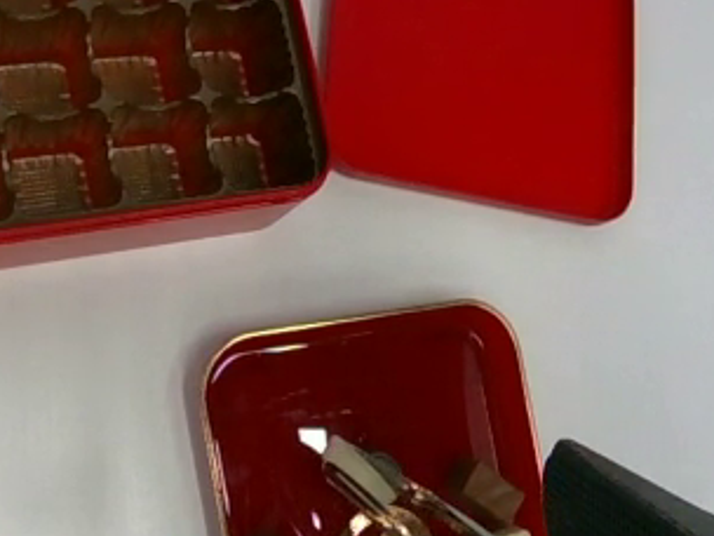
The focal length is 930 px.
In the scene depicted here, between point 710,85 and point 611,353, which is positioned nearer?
point 611,353

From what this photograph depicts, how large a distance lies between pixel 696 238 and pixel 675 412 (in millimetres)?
104

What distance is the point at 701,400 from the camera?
0.535 metres

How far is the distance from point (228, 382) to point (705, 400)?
28.5 centimetres

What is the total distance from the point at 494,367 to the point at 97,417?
0.201 meters

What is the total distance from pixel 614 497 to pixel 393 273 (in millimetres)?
346

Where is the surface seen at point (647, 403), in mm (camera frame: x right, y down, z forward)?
(160, 76, 519)

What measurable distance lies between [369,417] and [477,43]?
210 millimetres

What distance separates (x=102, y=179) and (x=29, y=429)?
0.111m

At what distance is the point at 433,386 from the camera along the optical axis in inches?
18.16

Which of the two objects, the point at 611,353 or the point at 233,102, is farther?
the point at 611,353

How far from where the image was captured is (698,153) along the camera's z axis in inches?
22.42

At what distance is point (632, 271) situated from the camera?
0.531 m

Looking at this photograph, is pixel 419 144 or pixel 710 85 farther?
pixel 710 85

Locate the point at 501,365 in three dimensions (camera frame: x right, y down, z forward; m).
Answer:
(0.073, 0.050, 0.472)

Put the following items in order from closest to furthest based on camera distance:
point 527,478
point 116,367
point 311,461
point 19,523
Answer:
point 19,523 → point 116,367 → point 311,461 → point 527,478

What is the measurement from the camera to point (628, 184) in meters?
0.528

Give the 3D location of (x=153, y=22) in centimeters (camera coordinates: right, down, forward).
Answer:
(-8.8, -10.5, 40.2)

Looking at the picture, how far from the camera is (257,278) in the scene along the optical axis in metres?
0.435

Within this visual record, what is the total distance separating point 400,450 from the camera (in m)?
0.447

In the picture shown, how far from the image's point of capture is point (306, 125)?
15.91 inches

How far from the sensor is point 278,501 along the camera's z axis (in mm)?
415

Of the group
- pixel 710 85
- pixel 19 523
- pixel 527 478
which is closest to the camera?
pixel 19 523
